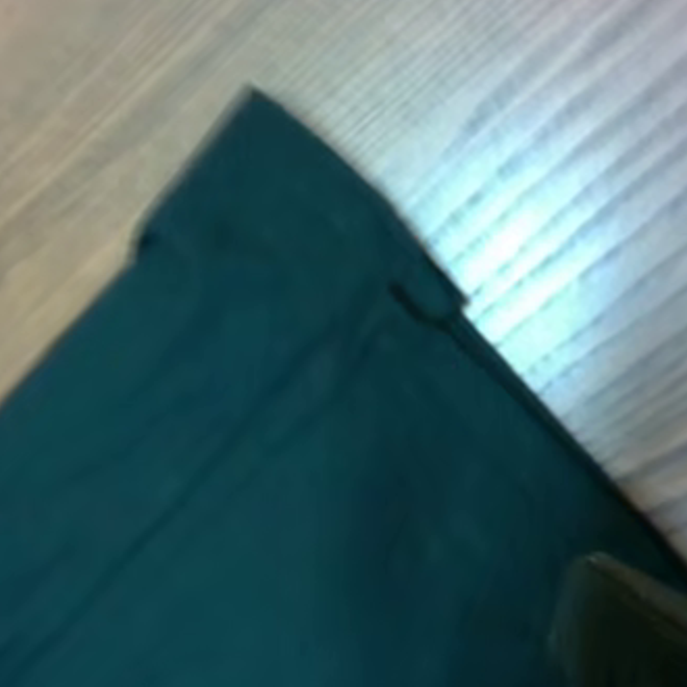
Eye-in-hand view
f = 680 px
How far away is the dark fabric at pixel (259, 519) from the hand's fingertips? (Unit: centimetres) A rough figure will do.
16 centimetres
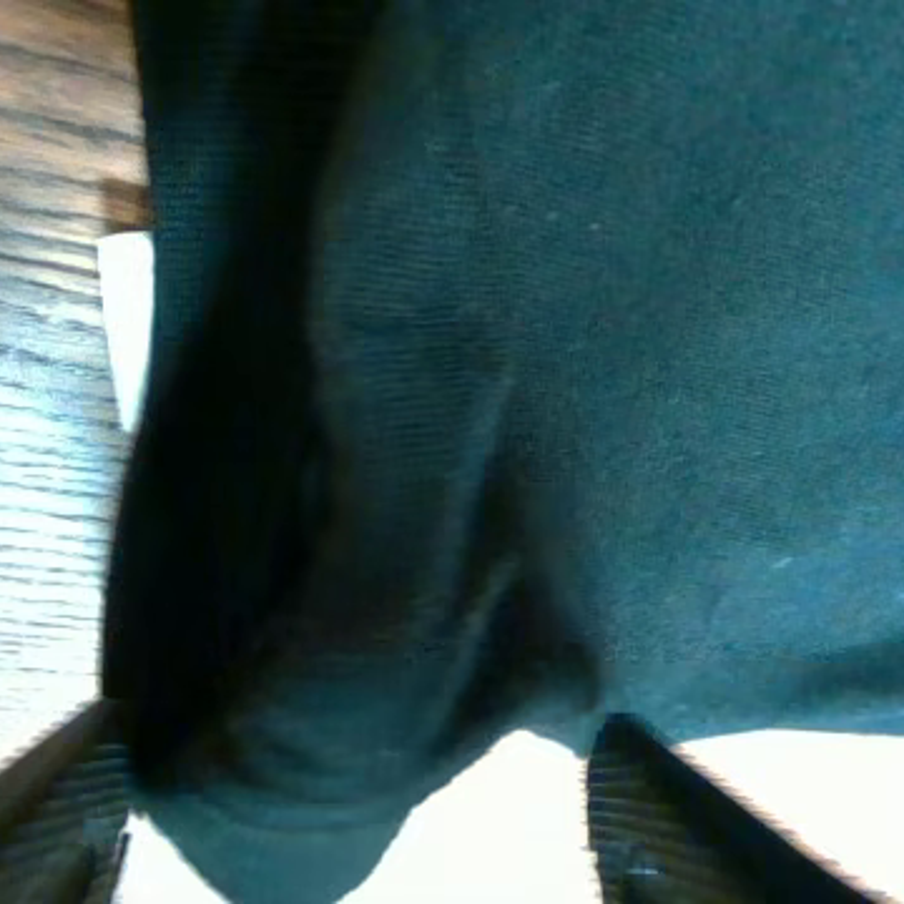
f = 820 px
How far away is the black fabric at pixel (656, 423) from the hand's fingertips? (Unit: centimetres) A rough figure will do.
5 centimetres
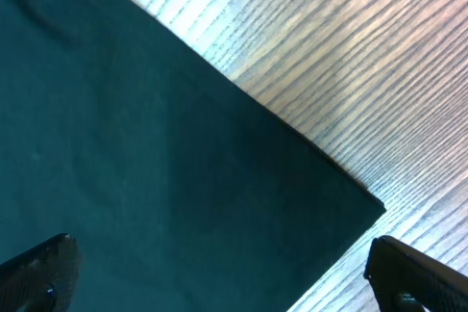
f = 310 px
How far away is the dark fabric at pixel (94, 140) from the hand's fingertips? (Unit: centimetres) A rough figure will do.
16 centimetres
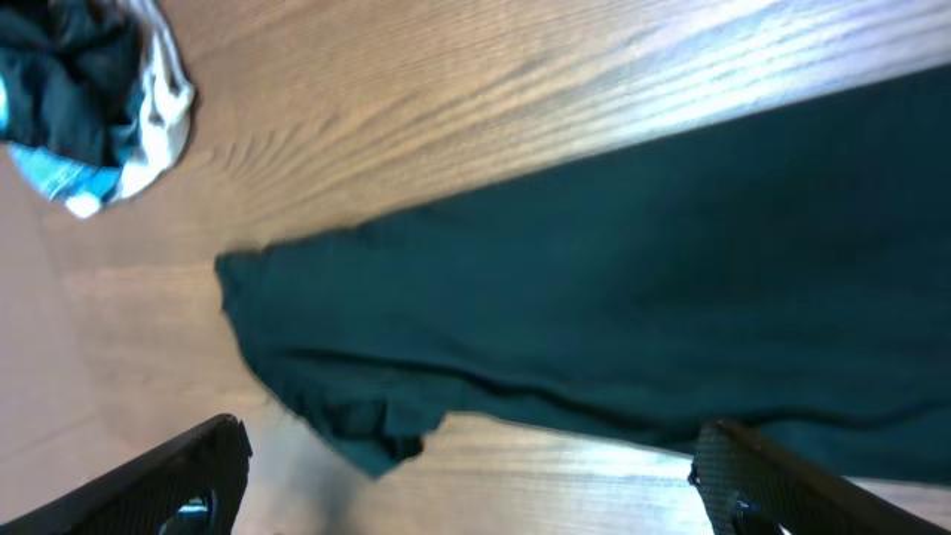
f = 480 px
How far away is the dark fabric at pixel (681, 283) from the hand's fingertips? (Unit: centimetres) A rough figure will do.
25 centimetres
